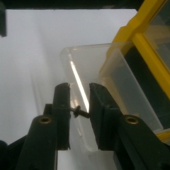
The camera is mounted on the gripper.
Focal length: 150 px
(1) How far does the spot at pixel (70, 67) sit from the spot at pixel (93, 55), in centimetres?
Solution: Approximately 5 centimetres
(2) Depth of the spot at pixel (78, 12) from the viewer, in centimetres?
Solution: Approximately 40 centimetres
(3) What's the straight distance from the spot at pixel (73, 128) over to the spot at pixel (168, 108), in centimetres?
Solution: Approximately 13 centimetres
(4) How far off is the spot at pixel (61, 56) from the spot at pixel (58, 50), in centimetres?
Solution: Approximately 14 centimetres
(5) How far back from the lens is the spot at pixel (168, 108), in centimetres?
Solution: Approximately 19 centimetres
(6) Which of the spot at pixel (58, 50) and the spot at pixel (93, 55) is at the greater distance from the camera?
Solution: The spot at pixel (58, 50)
(7) What's the camera depth reading for the spot at pixel (73, 128), in centimetres?
Solution: Approximately 24 centimetres
(8) Compute the depth of the spot at pixel (70, 67) in camera coordinates. In centimetres, please.
Solution: Approximately 17 centimetres
